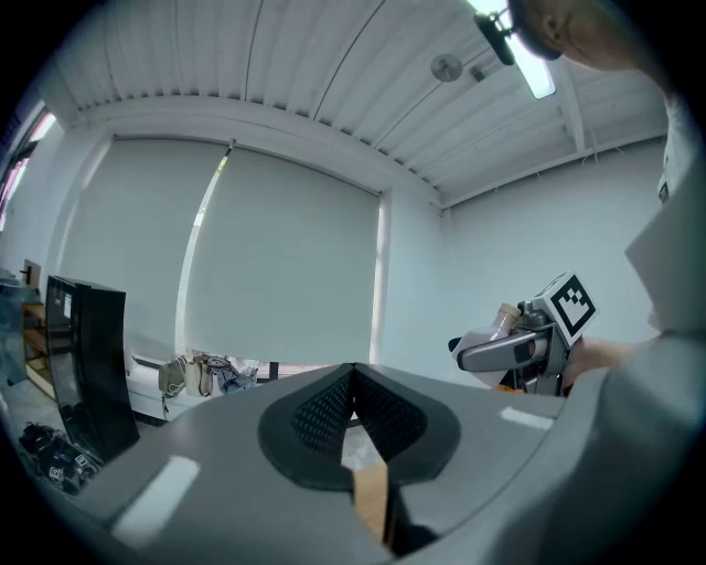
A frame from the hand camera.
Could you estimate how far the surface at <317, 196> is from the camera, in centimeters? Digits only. 158.0
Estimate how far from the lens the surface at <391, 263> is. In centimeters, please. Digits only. 168.6
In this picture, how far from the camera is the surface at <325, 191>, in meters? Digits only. 1.627
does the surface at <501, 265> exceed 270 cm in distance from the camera no
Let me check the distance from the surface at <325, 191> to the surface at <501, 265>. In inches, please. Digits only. 84.6
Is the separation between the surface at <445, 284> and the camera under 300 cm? yes
